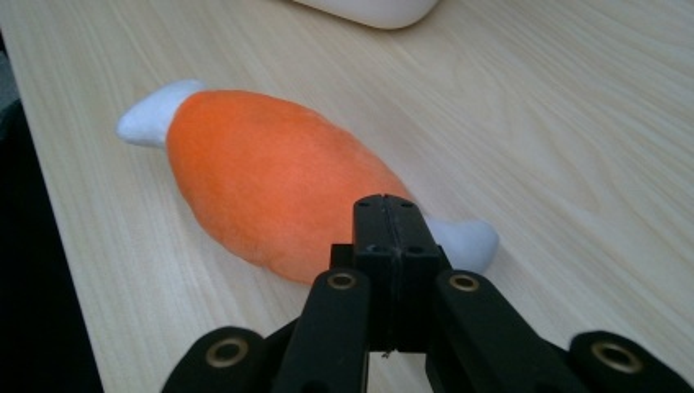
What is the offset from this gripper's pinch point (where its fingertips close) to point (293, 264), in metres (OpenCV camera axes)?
(-0.029, 0.018, 0.027)

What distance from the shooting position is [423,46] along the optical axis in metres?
0.229

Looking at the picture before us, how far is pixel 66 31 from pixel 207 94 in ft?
0.607

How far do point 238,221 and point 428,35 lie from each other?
0.584 ft

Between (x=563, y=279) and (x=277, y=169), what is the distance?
0.453 feet

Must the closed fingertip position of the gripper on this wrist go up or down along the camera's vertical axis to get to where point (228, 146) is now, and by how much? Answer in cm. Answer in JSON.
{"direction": "up", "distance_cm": 2.9}

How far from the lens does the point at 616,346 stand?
0.185 ft

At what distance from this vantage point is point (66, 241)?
0.611 ft

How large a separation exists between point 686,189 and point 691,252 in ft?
0.112

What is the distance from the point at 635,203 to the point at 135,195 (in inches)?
10.30

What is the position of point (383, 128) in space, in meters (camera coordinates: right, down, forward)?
(0.022, -0.040, 0.204)

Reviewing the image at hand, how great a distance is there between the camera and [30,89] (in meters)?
0.236

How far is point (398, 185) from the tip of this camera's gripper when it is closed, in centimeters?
3.8

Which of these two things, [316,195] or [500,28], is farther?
[500,28]

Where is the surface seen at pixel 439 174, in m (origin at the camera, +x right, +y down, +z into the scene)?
(0.050, -0.012, 0.189)

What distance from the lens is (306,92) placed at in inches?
8.62

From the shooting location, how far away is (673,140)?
0.619 ft

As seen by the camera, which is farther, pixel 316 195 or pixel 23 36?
pixel 23 36

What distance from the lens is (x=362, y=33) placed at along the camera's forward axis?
0.237 metres

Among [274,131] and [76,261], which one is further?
[76,261]

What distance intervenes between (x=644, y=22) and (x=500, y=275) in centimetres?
20.1

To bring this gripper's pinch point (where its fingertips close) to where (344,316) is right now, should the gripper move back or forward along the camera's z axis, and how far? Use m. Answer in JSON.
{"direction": "back", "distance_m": 0.051}

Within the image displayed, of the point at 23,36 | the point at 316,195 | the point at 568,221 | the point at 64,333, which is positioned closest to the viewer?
the point at 316,195

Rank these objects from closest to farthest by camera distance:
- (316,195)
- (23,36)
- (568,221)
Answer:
1. (316,195)
2. (568,221)
3. (23,36)

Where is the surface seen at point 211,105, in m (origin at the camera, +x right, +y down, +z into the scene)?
(-0.058, -0.040, 0.154)

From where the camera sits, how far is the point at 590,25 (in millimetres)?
228

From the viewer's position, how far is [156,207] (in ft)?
0.629
